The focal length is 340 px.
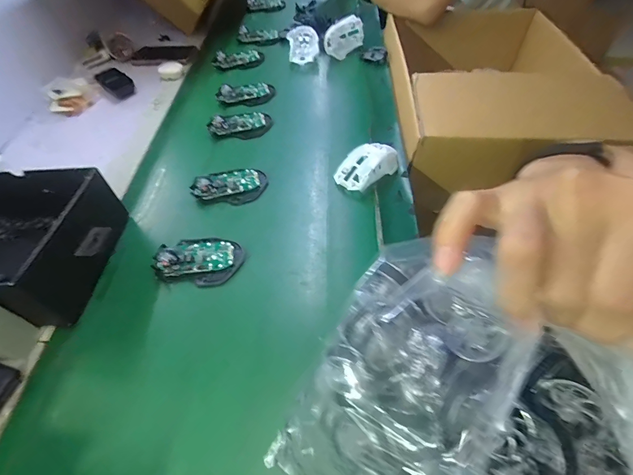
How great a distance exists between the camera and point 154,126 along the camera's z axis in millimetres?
698

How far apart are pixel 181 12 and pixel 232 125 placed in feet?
1.787

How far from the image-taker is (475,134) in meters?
1.093

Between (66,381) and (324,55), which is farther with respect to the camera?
(324,55)

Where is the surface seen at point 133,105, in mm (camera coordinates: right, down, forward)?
(-403, -290, 753)

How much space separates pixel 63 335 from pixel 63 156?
40.1cm

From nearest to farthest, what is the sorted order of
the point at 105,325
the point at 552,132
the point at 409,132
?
the point at 105,325
the point at 409,132
the point at 552,132

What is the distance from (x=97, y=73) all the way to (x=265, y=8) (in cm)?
58.9

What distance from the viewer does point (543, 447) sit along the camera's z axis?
0.140 meters

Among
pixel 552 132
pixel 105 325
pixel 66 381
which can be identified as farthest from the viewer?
pixel 552 132

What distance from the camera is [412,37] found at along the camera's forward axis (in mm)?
1017

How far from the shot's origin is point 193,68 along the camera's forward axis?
82.7cm

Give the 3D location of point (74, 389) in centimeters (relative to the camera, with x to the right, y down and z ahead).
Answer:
(-27.3, 17.2, 38.6)

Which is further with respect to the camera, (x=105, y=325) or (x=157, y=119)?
(x=157, y=119)

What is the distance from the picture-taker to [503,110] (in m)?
0.928

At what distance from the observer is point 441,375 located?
0.528ft

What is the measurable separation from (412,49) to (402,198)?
0.762 m

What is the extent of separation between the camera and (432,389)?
0.161 m

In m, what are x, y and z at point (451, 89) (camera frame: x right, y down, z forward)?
(0.363, -0.397, 0.919)

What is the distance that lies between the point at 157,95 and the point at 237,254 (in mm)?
521

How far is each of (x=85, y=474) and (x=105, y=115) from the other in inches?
26.33

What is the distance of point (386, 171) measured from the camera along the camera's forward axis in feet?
1.789
